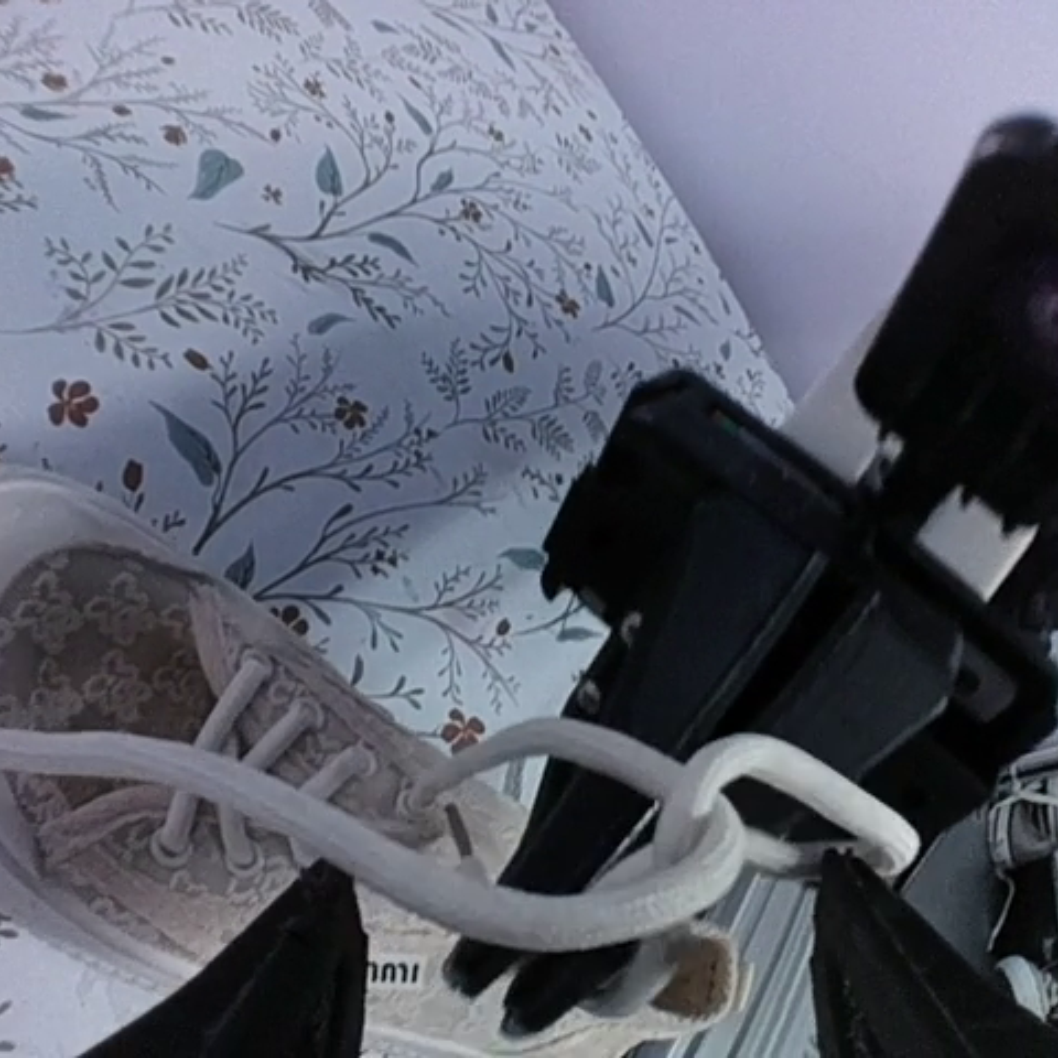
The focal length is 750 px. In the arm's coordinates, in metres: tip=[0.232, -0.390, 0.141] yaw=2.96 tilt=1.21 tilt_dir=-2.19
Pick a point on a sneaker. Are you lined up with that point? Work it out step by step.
Sneaker: pixel (42, 607)
Going straight down, the gripper lands at: (588, 898)
Error right in the picture ≈ -0.069 m
Error up in the picture ≈ 0.046 m
Picture right, in the arm's axes = (cos(yaw), sin(yaw)) = (cos(2.96), sin(2.96)) = (-0.984, 0.181)
Picture up, in the arm's axes = (-sin(yaw), cos(yaw)) = (-0.181, -0.984)
Move = error right × picture right + error up × picture up = -0.069 × (-0.984, 0.181) + 0.046 × (-0.181, -0.984) = (0.060, -0.058) m
Goal = tip + move = (0.232, -0.390) + (0.060, -0.058) = (0.292, -0.448) m
Length of the move = √(0.060² + (-0.058)²) = 0.083 m
Lined up (within 0.02 m)? 0.083 ≥ 0.02, so no
